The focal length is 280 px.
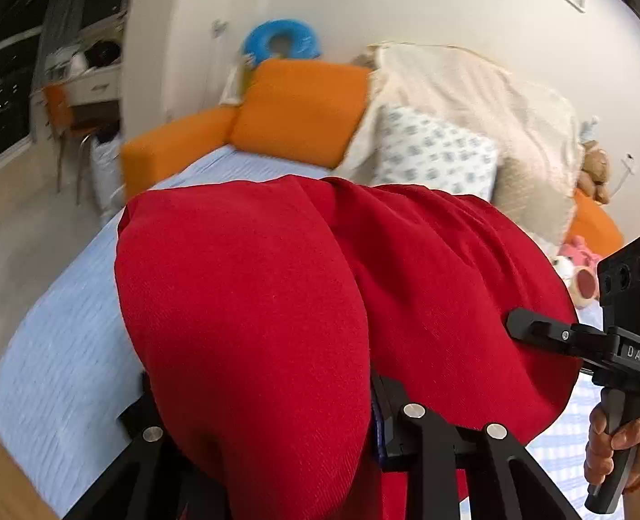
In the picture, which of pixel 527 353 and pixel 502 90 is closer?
pixel 527 353

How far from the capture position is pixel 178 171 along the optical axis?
2.434 ft

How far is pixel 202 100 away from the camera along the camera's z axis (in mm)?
1098

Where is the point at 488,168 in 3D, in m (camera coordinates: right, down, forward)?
(0.551, -0.315, 0.775)

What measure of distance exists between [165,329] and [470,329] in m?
0.122

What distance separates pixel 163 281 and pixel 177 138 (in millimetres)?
803

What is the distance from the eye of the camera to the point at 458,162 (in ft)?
2.462

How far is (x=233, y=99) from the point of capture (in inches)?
40.55

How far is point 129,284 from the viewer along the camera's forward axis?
0.071 meters

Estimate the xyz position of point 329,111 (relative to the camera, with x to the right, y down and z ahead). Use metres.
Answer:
(0.032, -0.509, 0.868)

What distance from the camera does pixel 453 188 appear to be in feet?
2.485

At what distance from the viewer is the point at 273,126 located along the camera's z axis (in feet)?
3.003

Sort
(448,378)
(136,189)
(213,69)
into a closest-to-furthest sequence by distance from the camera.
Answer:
(448,378), (136,189), (213,69)

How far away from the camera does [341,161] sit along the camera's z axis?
3.046 ft

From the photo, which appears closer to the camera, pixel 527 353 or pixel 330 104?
pixel 527 353

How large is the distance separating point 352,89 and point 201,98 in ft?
2.368

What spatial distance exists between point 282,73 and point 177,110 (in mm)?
464

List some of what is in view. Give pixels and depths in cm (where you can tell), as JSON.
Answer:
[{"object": "blue ring", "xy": [280, 37]}, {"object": "blue checked sheet", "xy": [62, 340]}, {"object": "orange headboard", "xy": [303, 109], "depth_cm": 88.6}, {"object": "bulky folded red garment", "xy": [294, 318]}]
